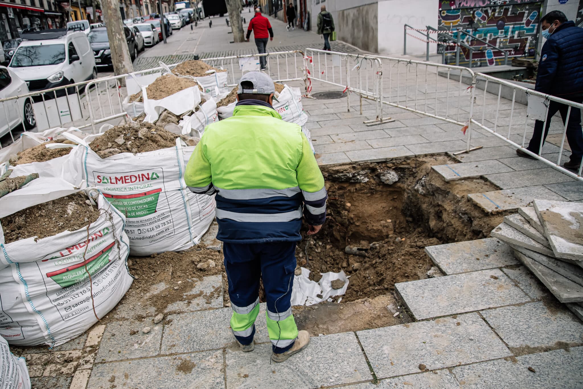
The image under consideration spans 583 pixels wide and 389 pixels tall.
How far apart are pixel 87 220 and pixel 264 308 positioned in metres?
1.55

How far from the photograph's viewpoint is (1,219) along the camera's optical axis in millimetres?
2990

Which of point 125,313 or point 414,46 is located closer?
point 125,313

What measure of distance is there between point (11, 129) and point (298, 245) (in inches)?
286

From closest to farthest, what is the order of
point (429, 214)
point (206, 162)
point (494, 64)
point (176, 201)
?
point (206, 162)
point (176, 201)
point (429, 214)
point (494, 64)

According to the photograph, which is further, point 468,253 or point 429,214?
point 429,214

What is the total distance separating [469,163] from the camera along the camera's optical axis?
5.29 m

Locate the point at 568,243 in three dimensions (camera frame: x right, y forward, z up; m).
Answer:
(2.03, 3.00, -0.36)

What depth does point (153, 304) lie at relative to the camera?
11.0 feet

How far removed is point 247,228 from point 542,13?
16611mm

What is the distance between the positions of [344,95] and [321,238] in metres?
5.56

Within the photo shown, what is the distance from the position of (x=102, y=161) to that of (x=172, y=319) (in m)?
1.64

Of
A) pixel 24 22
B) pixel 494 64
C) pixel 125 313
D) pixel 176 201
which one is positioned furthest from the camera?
pixel 24 22

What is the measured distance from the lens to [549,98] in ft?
14.3

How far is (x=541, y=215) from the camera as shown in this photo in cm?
333

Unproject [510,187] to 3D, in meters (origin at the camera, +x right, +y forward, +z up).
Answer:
(2.44, 4.55, 0.07)

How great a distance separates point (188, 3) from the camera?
61.6m

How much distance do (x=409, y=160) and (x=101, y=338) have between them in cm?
435

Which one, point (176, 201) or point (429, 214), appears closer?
point (176, 201)

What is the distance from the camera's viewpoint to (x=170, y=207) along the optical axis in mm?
3986

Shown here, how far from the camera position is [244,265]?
8.42 ft

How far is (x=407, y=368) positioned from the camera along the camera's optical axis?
2.55m

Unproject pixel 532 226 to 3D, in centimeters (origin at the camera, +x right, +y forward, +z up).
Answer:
(199, 338, -26)
